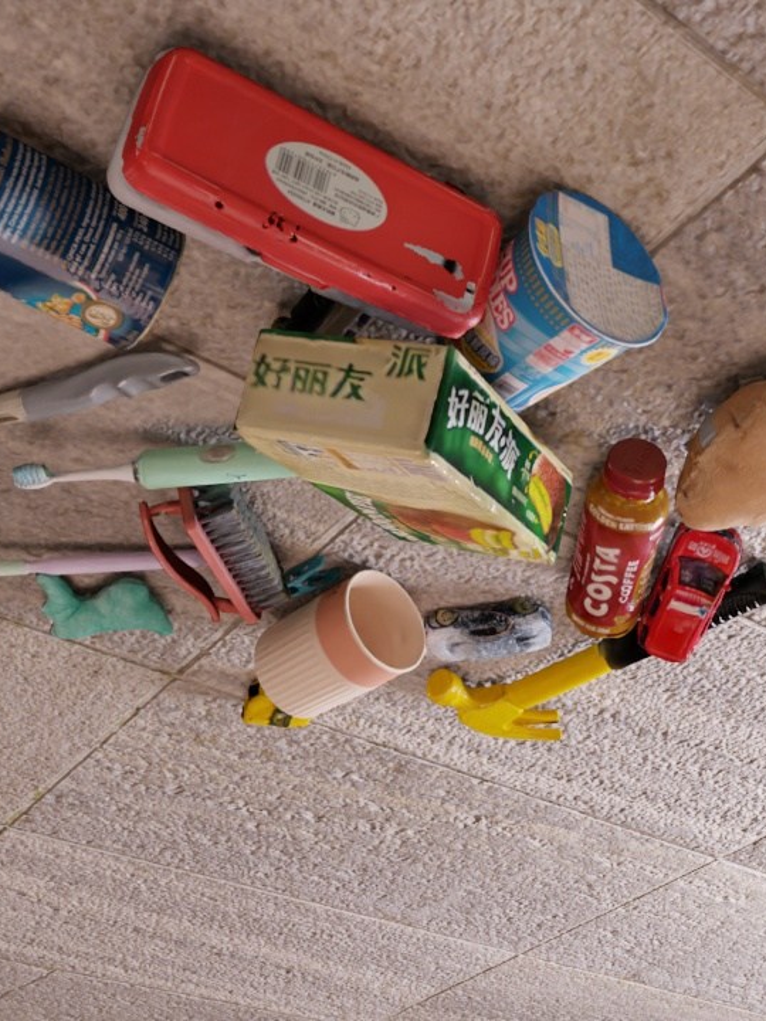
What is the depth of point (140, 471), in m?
0.82
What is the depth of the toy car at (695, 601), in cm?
95.8
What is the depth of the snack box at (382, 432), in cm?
75.1
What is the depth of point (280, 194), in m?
0.64
